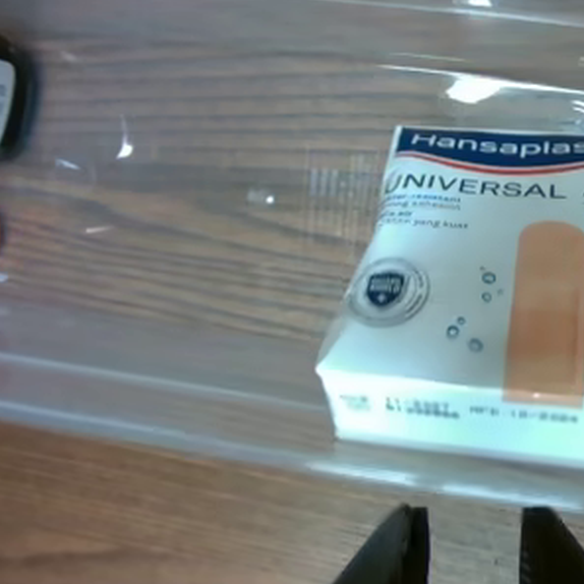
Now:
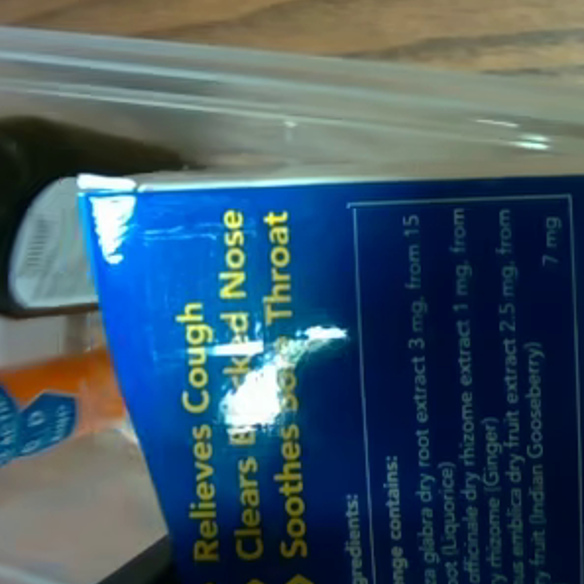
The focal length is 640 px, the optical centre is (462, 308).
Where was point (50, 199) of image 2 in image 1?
out of view
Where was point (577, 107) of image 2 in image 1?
out of view
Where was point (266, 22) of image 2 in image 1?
out of view
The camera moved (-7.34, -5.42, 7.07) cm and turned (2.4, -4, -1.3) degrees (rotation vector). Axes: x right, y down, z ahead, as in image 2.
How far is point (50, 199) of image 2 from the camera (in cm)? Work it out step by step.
Match in image 1: out of view, so can't triangulate
Depth ≈ 15.0 cm
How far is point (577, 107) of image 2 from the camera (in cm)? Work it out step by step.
Match in image 1: out of view, so can't triangulate
Depth ≈ 18.8 cm
